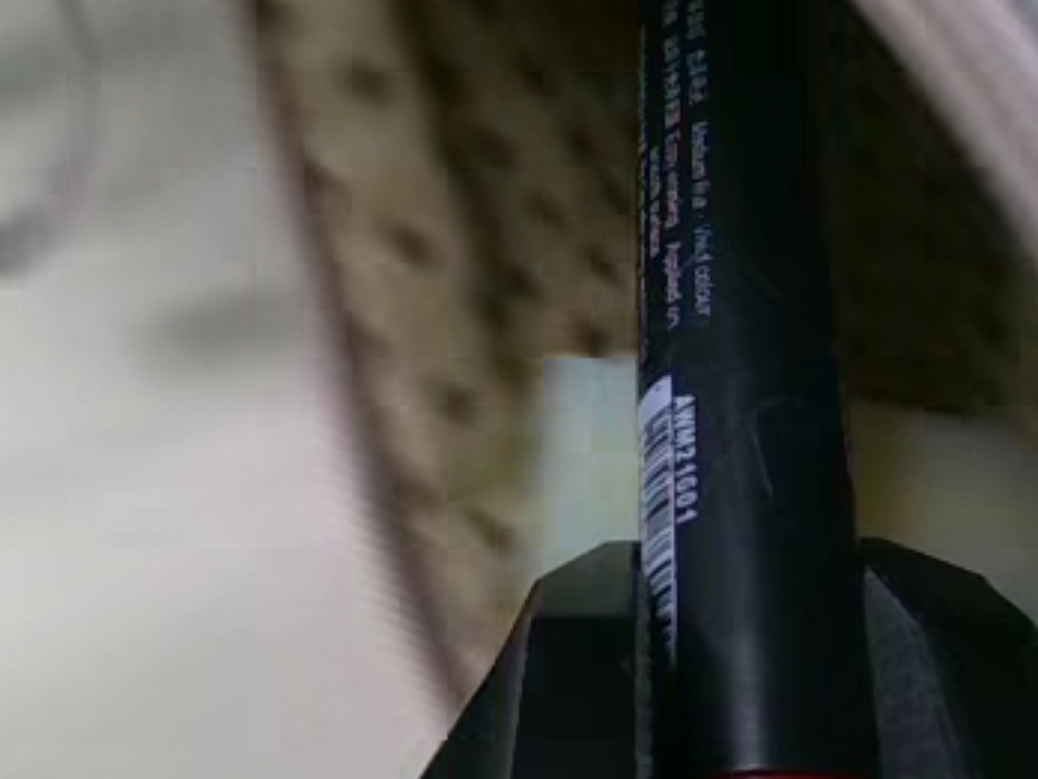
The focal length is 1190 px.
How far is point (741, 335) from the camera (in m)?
0.100
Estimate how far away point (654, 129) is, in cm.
11.3
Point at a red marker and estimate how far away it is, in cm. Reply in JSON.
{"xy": [747, 562], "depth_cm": 9.1}
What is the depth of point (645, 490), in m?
0.099
